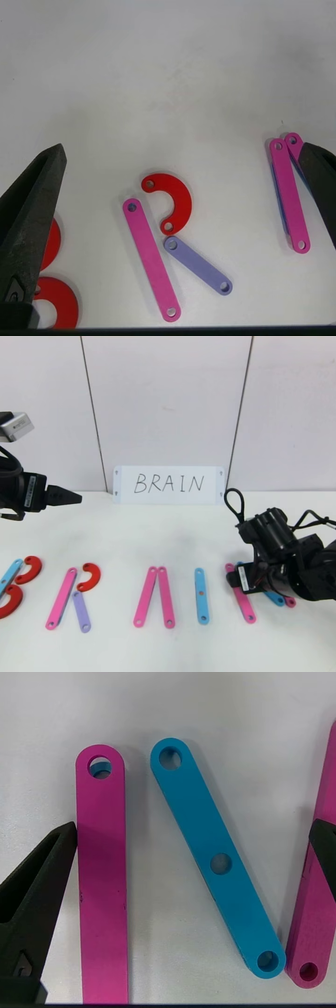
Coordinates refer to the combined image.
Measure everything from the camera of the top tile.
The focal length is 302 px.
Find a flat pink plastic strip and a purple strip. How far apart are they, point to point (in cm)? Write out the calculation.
Flat pink plastic strip: pixel (151, 258), depth ≈ 31.0 cm
Purple strip: pixel (198, 264), depth ≈ 32.0 cm
Offset across the image ≈ 5.1 cm
Depth offset = 32.0 - 31.0 = 1.0 cm
Total distance = √(offset across the image² + depth offset²) = √(5.1² + 1.0²) = 5.2 cm
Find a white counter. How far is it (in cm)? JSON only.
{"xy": [99, 70], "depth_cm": 34.9}
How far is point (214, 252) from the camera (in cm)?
32.8
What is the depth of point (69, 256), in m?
0.312
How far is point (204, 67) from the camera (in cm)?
36.3
